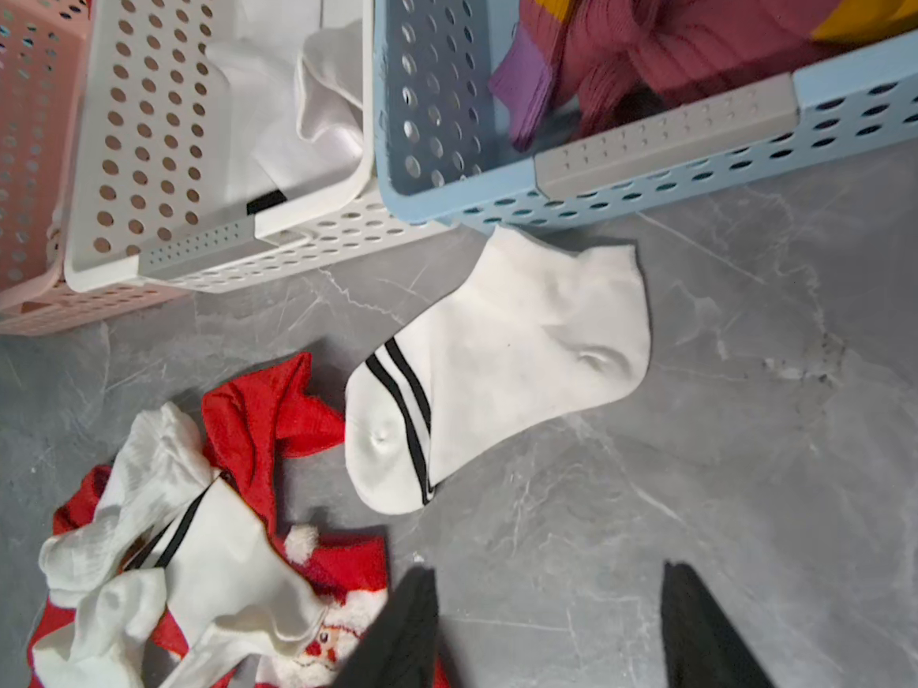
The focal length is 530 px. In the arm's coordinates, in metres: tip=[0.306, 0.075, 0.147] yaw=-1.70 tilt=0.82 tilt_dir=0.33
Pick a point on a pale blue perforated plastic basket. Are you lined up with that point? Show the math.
Pale blue perforated plastic basket: at (443, 0)
Where the gripper would land if lowered straight down: (682, 508)
Offset right in the picture ≈ -0.092 m
Offset up in the picture ≈ 0.222 m
Picture right, in the arm's axes = (cos(yaw), sin(yaw)) = (cos(-1.70), sin(-1.70)) = (-0.129, -0.992)
Picture up, in the arm's axes = (-sin(yaw), cos(yaw)) = (0.992, -0.129)
Move = offset right × picture right + offset up × picture up = -0.092 × (-0.129, -0.992) + 0.222 × (0.992, -0.129) = (0.232, 0.063) m
Goal = tip + move = (0.306, 0.075) + (0.232, 0.063) = (0.538, 0.138) m
Distance to move = √(0.232² + 0.063²) = 0.240 m
Lined up (within 0.02 m)? 0.240 ≥ 0.02, so no
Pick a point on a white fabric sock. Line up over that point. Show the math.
White fabric sock: at (91, 654)
Where the gripper would land if lowered straight down: (682, 508)
Offset right in the picture ≈ -0.312 m
Offset up in the picture ≈ -0.082 m
Picture right, in the arm's axes = (cos(yaw), sin(yaw)) = (cos(-1.70), sin(-1.70)) = (-0.129, -0.992)
Picture up, in the arm's axes = (-sin(yaw), cos(yaw)) = (0.992, -0.129)
Move = offset right × picture right + offset up × picture up = -0.312 × (-0.129, -0.992) + (-0.082) × (0.992, -0.129) = (-0.041, 0.320) m
Goal = tip + move = (0.306, 0.075) + (-0.041, 0.320) = (0.265, 0.395) m
Distance to move = √((-0.041)² + 0.320²) = 0.323 m
Lined up before moving (within 0.02 m)? 0.323 ≥ 0.02, so no
